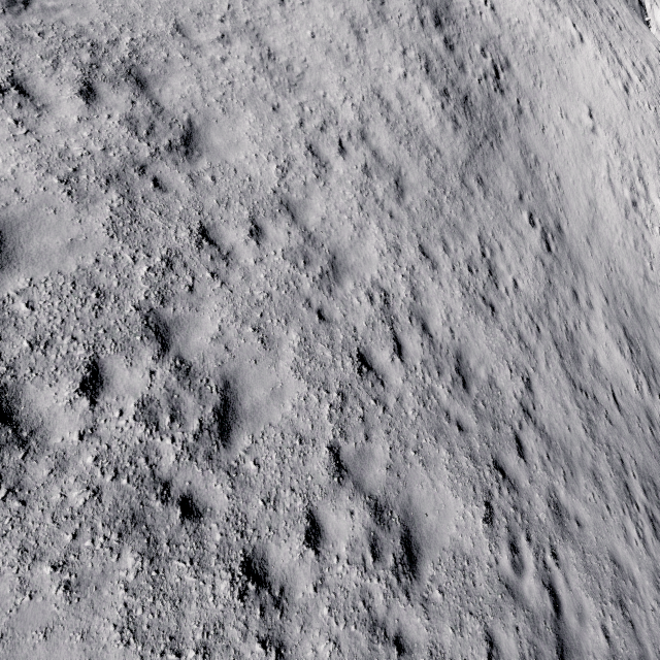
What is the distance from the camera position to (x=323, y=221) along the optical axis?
8.09 meters

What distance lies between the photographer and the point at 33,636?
370cm

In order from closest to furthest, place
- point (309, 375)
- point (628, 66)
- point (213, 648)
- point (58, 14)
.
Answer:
point (213, 648) → point (309, 375) → point (58, 14) → point (628, 66)

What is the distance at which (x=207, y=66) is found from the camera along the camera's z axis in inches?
319

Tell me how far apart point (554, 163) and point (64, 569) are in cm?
2062

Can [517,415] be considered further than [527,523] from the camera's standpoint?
Yes

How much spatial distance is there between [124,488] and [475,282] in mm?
9778

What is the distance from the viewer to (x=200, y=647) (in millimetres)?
4277

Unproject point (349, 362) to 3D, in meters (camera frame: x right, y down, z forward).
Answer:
(0.40, 0.68, 6.94)

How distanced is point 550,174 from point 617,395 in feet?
32.1

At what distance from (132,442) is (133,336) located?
1641 millimetres

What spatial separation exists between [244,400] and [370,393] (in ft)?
8.58

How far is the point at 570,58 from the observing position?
20.3 metres

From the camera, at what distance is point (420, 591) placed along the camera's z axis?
19.0 ft

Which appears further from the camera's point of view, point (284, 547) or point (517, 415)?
point (517, 415)

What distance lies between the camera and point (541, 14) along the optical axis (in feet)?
66.3

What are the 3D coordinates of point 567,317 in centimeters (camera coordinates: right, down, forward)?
(847, -46, 1177)

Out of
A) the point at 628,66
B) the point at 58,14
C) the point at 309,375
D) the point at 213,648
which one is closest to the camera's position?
the point at 213,648

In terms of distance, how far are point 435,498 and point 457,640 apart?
2.22 metres

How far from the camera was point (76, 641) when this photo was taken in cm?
382

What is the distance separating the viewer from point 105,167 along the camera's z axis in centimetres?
611

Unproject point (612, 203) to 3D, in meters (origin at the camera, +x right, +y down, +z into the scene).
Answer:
(14.56, -6.52, 17.03)

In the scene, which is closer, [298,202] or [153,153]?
[153,153]
